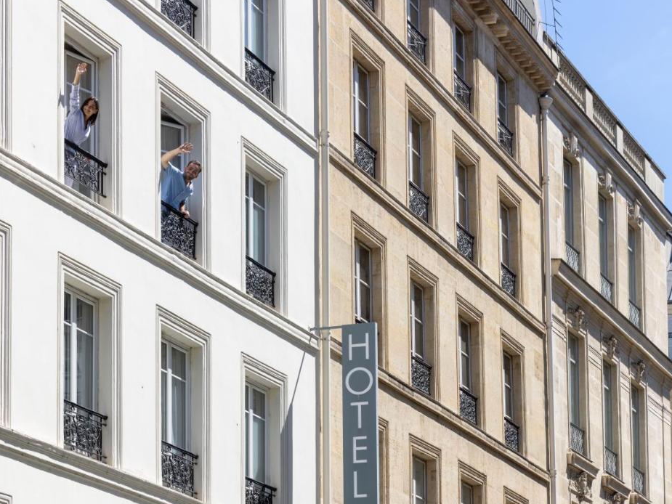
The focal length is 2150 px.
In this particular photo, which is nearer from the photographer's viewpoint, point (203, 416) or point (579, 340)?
point (203, 416)

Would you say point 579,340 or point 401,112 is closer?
point 401,112

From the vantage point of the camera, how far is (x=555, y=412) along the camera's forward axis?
38055 mm

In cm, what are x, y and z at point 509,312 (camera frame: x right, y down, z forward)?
(297, 104, 3672)

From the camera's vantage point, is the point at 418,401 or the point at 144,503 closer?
the point at 144,503

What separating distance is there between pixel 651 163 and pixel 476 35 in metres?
11.5

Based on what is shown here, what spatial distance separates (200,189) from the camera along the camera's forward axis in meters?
26.0

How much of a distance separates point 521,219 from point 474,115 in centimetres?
266

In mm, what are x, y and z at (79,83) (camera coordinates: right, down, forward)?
(-2791, -1838, 23459)

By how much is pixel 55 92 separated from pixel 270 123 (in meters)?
5.82

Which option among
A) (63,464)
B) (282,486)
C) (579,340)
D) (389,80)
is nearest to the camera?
(63,464)

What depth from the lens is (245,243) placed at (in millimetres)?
27080

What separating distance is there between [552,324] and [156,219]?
15382mm

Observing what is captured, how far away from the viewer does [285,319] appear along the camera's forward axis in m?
27.7

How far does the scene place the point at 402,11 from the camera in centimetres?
3346

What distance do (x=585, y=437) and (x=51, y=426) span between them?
19937mm

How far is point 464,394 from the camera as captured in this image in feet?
112

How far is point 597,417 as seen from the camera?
40.8 metres

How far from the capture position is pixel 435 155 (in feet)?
112

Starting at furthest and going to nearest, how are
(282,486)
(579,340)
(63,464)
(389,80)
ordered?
(579,340) > (389,80) > (282,486) > (63,464)

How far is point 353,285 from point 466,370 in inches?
196

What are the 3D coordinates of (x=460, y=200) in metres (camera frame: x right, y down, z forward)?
(2.05, -0.85, 35.48)

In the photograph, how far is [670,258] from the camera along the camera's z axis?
70347mm
